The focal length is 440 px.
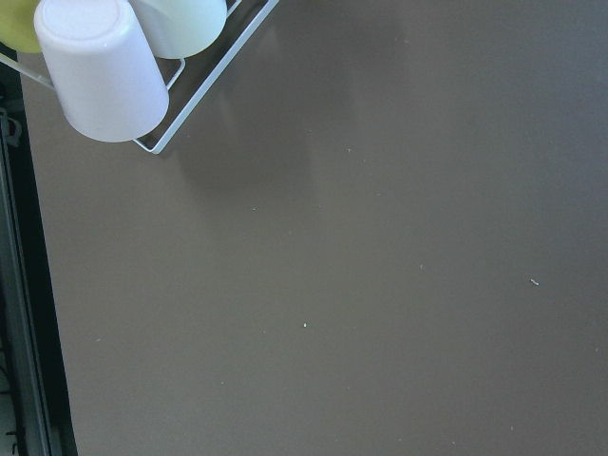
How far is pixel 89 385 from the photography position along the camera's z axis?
1.379 ft

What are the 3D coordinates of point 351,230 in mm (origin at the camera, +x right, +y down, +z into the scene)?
(42, 0, 403)

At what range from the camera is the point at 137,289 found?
1.369ft

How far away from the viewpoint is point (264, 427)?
1.337 feet

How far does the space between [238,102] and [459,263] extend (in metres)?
0.249

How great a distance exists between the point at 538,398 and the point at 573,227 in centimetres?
15.4

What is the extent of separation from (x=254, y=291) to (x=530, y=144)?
0.920ft

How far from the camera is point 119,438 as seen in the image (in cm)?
41.8

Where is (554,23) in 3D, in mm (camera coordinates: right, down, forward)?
(222, -184, 390)

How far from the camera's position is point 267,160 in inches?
16.09

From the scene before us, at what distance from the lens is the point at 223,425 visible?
411mm

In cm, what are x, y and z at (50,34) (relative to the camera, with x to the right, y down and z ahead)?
(-15.1, -11.6, 26.1)

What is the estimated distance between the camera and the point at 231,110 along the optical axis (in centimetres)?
41.1

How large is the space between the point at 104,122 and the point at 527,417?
42.2 centimetres

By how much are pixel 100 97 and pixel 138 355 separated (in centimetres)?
24.3

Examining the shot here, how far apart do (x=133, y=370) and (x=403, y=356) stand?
0.826 feet

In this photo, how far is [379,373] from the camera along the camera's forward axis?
15.75 inches

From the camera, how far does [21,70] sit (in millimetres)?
323
